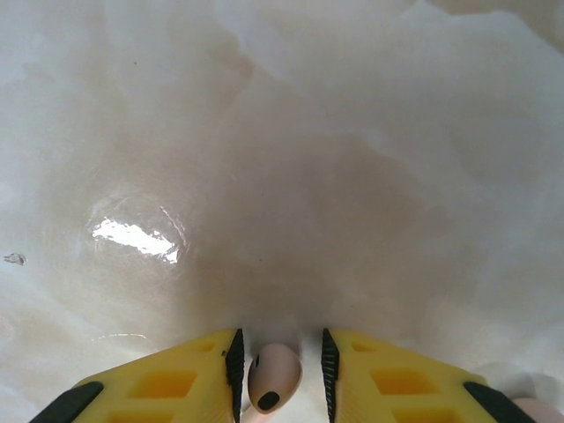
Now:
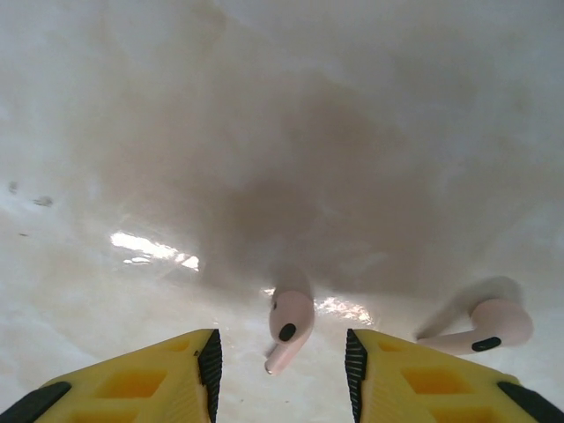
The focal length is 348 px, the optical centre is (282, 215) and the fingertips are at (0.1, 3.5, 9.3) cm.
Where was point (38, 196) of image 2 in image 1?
[9, 252]
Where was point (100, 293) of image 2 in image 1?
[79, 362]
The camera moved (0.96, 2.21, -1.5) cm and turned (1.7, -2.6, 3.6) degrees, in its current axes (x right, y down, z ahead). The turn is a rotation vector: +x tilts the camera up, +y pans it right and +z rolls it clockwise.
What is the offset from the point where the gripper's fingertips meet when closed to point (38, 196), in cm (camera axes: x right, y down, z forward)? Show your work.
Match in image 1: (9, 252)
Lens distortion: small
With the camera's turn undone = (9, 252) rotated by (-1.7, 2.6, -3.6) degrees = (36, 277)
Shift in y = 277 - 196 = 81 px
Pixels from centre = 277 - 215 = 62 px
Depth = (focal length * move down - pixels from centre * move ahead) / shift = (348 * 2.21 - 62 * (-1.5)) / 81 = (769.08 - (-93)) / 81 = 862.08 / 81 = 10.6 cm
Right of the camera = (x - centre x) * depth / focal length = (38 - 282) * 10.6 / 348 = -7.4 cm
Down from the camera = (y - centre y) * depth / focal length = (196 - 215) * 10.6 / 348 = -0.6 cm
From the fingertips = (right, down, depth) - fingertips = (-7.4, -0.6, 10.6) - (0.1, 3.5, 9.3) = (-7.5, -4.1, 1.3) cm
Would closing now pinch that exact spot? no
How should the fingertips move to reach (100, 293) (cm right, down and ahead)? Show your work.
Match in image 1: (79, 362)
Lens distortion: small
With the camera's turn undone = (79, 362) rotated by (-1.7, 2.6, -3.6) degrees = (107, 382)
Shift in y = 382 - 293 = 89 px
Pixels from centre = 382 - 215 = 167 px
Depth = (focal length * move down - pixels from centre * move ahead) / shift = (348 * 2.21 - 167 * (-1.5)) / 89 = (769.08 - (-250.5)) / 89 = 1019.58 / 89 = 11.5 cm
Right of the camera = (x - centre x) * depth / focal length = (100 - 282) * 11.5 / 348 = -6.0 cm
Down from the camera = (y - centre y) * depth / focal length = (293 - 215) * 11.5 / 348 = 2.6 cm
From the fingertips = (right, down, depth) - fingertips = (-6.0, 2.6, 11.5) - (0.1, 3.5, 9.3) = (-6.1, -0.9, 2.2) cm
Would closing now pinch that exact spot? no
